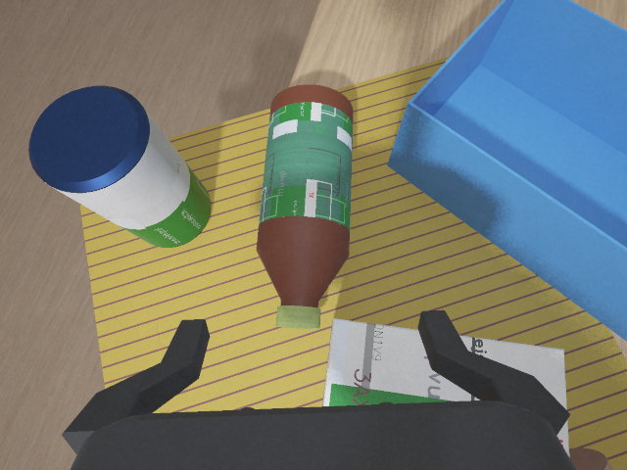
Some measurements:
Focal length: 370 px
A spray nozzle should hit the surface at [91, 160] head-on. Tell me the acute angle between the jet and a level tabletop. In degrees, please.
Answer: 90
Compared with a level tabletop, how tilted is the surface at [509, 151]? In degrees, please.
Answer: 0
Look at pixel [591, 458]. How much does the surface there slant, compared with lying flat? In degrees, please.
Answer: 90
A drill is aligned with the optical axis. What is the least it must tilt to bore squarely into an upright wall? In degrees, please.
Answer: 73
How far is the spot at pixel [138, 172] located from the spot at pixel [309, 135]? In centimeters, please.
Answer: 11.2
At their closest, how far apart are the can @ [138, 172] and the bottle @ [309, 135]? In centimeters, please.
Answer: 4.8
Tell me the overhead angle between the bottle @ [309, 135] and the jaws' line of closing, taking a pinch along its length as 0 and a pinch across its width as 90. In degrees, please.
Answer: 85
